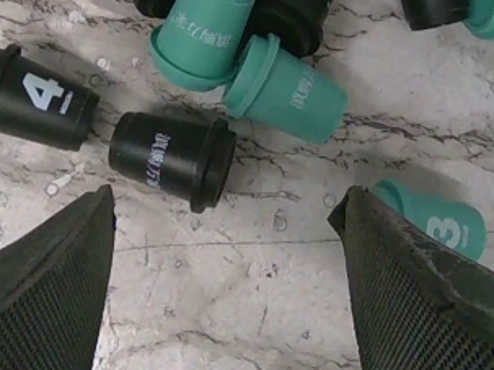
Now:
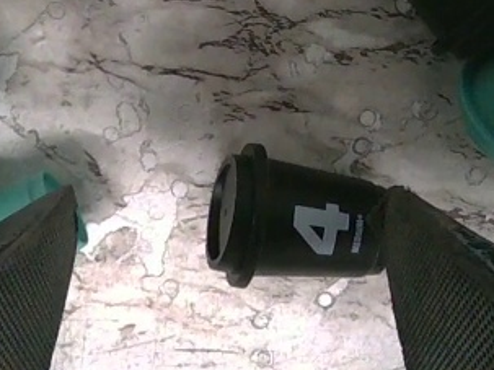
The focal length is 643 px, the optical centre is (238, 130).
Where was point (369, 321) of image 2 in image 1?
hidden
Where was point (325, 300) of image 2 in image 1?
[51, 190]
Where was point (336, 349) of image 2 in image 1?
hidden
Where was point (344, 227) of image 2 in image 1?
[58, 95]
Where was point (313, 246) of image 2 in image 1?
[34, 100]
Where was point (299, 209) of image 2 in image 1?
[29, 75]
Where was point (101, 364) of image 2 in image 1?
out of view
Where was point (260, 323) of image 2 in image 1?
out of view
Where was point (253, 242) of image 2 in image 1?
out of view
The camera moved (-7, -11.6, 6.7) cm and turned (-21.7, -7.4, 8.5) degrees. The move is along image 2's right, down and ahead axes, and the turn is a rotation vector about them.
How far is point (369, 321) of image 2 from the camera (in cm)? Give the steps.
Same point in image 1: hidden, so can't triangulate
Depth: about 19.0 cm
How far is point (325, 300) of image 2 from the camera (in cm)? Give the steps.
Same point in image 1: (51, 190)
Lens distortion: small
Without the rotation = (51, 190) rotated by (21.7, 7.4, -8.5) degrees = (127, -35)
Disparity in y = -35 - 300 = -335 px
Pixels from centre = -35 - 130 = -165 px
Depth = (focal length * move down - pixels from centre * move ahead) / disparity = (643 * (-11.6) - (-165) * 6.7) / (-335) = (-7458.8 - (-1105.5)) / (-335) = -6353.3 / (-335) = 19.0 cm
